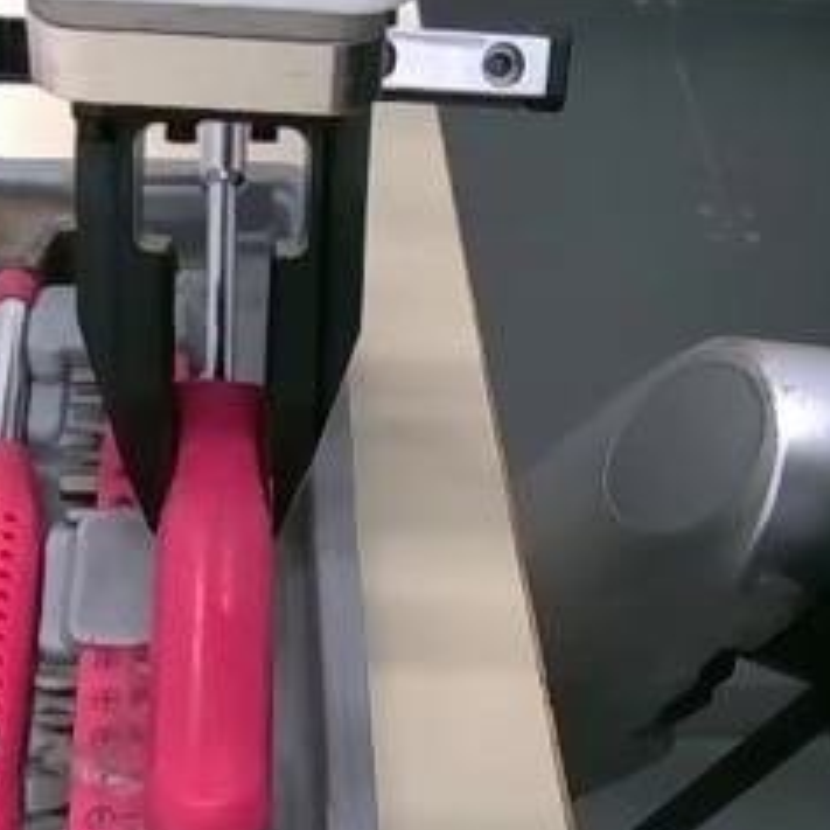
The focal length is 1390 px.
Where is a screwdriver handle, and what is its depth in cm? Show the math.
Location: (211, 642)
Edge pixels: (155, 623), (274, 627)
Apparent size = sqrt((274 - 155)^2 + (627 - 623)^2) = 119 px
Actual size: about 2.0 cm
Distance from the camera = focal length * actual size / apparent size = 1390 * 2.0 / 119 = 23.4 cm
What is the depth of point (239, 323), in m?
0.296
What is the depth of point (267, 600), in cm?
23.8
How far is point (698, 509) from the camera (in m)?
0.388
